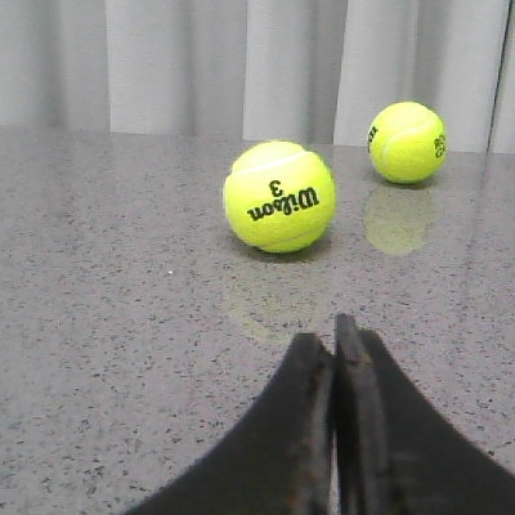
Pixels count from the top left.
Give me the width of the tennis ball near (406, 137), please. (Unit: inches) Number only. 2.5
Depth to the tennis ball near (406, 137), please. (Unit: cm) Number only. 50.5
